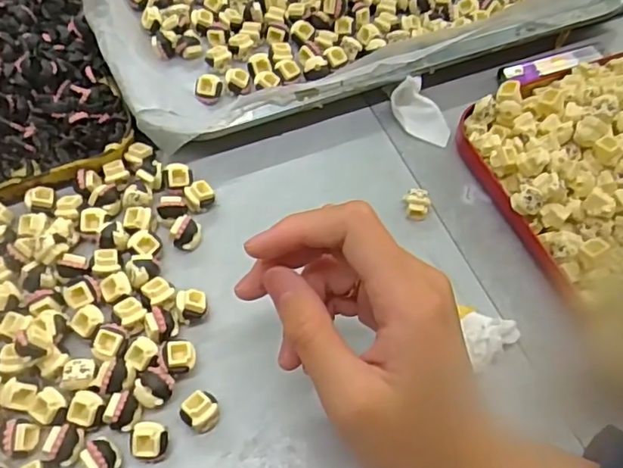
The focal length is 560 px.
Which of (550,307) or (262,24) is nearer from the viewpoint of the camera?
(550,307)

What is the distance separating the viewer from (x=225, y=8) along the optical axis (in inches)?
14.96

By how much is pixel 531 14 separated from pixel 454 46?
0.208ft

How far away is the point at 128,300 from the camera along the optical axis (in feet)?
0.90

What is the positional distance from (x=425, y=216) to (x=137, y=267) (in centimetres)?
15.9

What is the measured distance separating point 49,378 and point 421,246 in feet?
0.65

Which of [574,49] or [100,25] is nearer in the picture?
[100,25]

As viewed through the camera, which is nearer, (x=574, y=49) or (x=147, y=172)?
(x=147, y=172)

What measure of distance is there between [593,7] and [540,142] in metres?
0.15

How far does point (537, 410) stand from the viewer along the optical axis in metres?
0.27

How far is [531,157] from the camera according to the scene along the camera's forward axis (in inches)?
11.82

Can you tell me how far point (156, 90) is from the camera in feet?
1.08

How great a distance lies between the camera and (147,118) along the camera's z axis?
1.043 ft

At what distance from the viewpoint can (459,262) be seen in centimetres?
30.5

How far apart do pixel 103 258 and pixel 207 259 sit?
0.171 ft

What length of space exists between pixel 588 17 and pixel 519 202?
0.571 ft

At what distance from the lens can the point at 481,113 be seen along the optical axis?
13.22 inches

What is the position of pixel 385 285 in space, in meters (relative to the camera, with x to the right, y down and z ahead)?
(0.026, 0.018, 0.198)

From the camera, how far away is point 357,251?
201 mm

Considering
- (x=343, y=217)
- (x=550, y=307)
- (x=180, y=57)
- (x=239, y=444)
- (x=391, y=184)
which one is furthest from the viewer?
(x=180, y=57)

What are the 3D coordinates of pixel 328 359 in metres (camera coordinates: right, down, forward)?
(0.006, 0.044, 0.200)

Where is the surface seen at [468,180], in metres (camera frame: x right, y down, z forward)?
(0.093, -0.031, 0.333)

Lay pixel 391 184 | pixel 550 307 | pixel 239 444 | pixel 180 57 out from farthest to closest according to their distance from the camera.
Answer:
pixel 180 57, pixel 391 184, pixel 550 307, pixel 239 444
